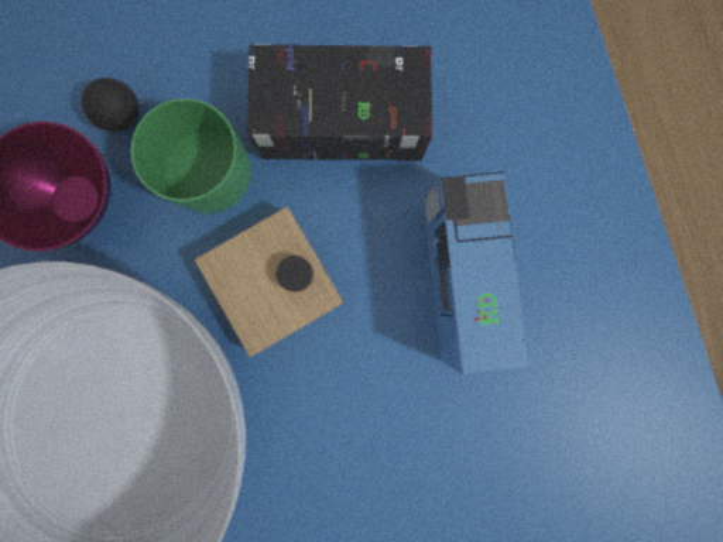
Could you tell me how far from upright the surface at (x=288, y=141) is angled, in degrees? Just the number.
2

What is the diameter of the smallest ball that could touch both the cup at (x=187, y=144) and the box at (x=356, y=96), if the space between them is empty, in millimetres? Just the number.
8

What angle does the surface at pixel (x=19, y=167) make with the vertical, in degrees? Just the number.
34

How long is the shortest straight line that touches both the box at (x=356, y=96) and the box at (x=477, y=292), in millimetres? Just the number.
34

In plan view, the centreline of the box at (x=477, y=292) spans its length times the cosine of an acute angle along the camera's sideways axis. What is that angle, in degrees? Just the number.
84

